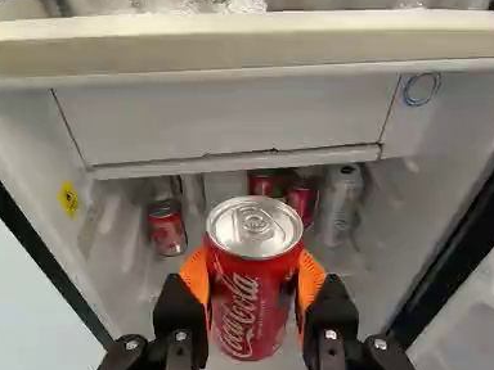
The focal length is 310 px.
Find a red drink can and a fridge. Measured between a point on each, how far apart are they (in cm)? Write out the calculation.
Red drink can: at (169, 235), depth ≈ 51.7 cm
Fridge: at (77, 109), depth ≈ 28.2 cm
Gap across the image ≈ 13.4 cm
Depth gap = 51.7 − 28.2 = 23.5 cm
Total distance = √(gap across the image² + depth gap²) = √(13.4² + 23.5²) = 27.1 cm
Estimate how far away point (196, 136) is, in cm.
32.1
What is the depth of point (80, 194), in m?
0.33
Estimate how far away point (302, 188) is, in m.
0.55
